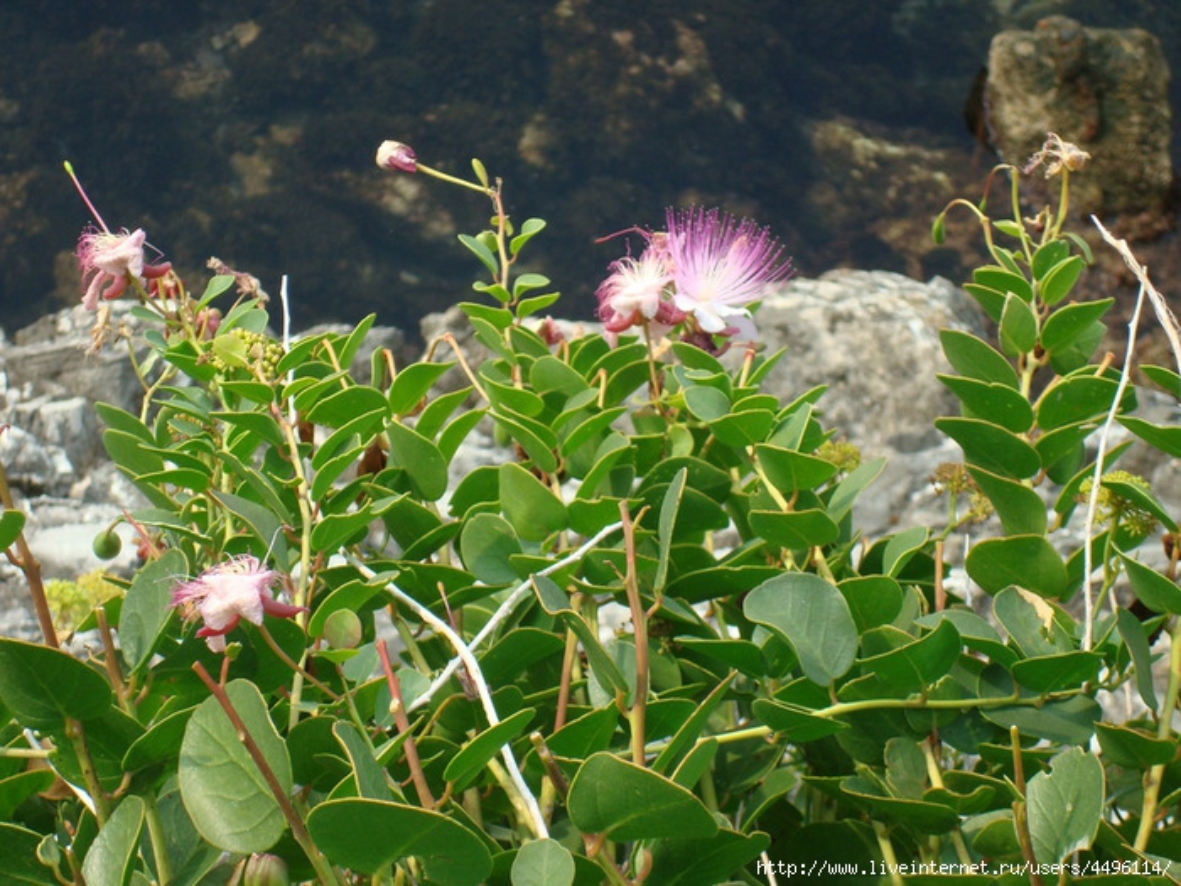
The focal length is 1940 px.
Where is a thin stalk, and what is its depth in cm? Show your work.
Location: (640, 638)
Endpoints: (626, 500), (643, 763)
Size in pixels = sqrt((643 - 626)^2 + (763 - 500)^2) = 264 px
Real size: about 9.4 cm
Distance = focal length * real size / size in pixels = 1940 * 9.4 / 264 = 69.1 cm
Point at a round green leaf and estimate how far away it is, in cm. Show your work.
Location: (397, 839)
Endpoints: (307, 821), (491, 859)
Size in pixels = sqrt((491 - 307)^2 + (859 - 821)^2) = 188 px
Real size: about 6.1 cm
Distance = focal length * real size / size in pixels = 1940 * 6.1 / 188 = 62.9 cm
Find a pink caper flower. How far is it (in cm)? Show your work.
Location: (230, 598)
Endpoints: (172, 605), (302, 606)
Size in pixels = sqrt((302 - 172)^2 + (606 - 605)^2) = 130 px
Real size: about 4.9 cm
Distance = focal length * real size / size in pixels = 1940 * 4.9 / 130 = 73.1 cm
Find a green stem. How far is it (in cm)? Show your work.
Location: (270, 780)
Endpoints: (199, 662), (333, 885)
Size in pixels = sqrt((333 - 199)^2 + (885 - 662)^2) = 260 px
Real size: about 8.9 cm
Distance = focal length * real size / size in pixels = 1940 * 8.9 / 260 = 66.4 cm
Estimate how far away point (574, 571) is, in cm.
82.0
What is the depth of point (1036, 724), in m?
0.798
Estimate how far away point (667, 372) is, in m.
1.012
